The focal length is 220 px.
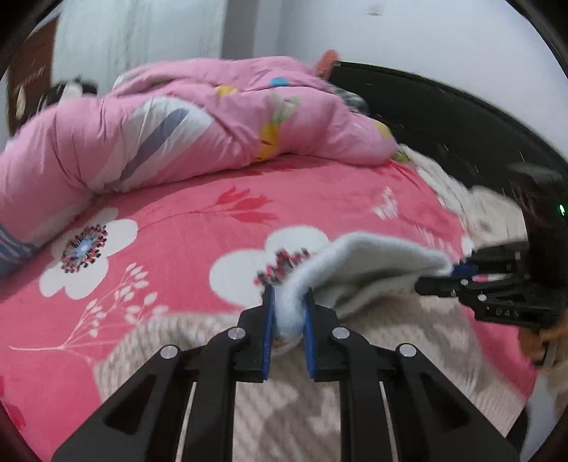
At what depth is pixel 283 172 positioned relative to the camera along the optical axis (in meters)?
0.531

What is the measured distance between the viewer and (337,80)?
1.080 meters

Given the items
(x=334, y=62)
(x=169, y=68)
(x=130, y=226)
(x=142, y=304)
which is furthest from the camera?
(x=334, y=62)

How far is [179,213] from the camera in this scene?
37.3 centimetres

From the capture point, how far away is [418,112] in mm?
679

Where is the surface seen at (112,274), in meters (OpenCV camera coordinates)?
(-0.268, 0.054, 0.259)

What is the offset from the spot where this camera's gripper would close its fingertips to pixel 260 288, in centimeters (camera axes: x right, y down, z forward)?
(-3.1, 2.9, 14.8)

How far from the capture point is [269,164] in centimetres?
55.6

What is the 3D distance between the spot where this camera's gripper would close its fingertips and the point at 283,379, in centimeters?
9.0

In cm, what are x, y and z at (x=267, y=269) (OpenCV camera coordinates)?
(-2.3, 4.2, 30.4)

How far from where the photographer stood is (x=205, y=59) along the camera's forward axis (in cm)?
48.0

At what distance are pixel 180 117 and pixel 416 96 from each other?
2.984 feet

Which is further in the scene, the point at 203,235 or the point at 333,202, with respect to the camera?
the point at 333,202

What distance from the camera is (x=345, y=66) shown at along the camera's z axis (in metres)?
0.980

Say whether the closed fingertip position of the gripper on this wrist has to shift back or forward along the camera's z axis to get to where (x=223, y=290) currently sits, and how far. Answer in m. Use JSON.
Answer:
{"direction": "forward", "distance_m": 0.139}

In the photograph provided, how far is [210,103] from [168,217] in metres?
0.271

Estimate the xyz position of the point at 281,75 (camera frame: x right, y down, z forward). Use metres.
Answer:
(-0.007, -0.498, 0.526)

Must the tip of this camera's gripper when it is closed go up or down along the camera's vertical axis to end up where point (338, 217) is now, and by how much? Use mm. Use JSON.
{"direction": "up", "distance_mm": 77}

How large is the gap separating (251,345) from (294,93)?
606mm

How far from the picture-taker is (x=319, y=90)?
21.22 inches

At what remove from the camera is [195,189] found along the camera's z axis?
0.436 m

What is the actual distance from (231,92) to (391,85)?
2.686ft

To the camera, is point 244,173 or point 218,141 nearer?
point 218,141

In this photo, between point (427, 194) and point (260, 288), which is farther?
point (427, 194)

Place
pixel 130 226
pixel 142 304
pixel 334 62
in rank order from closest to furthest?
pixel 142 304, pixel 130 226, pixel 334 62

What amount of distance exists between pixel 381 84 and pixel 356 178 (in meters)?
0.718

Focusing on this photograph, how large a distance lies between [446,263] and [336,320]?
14.9 centimetres
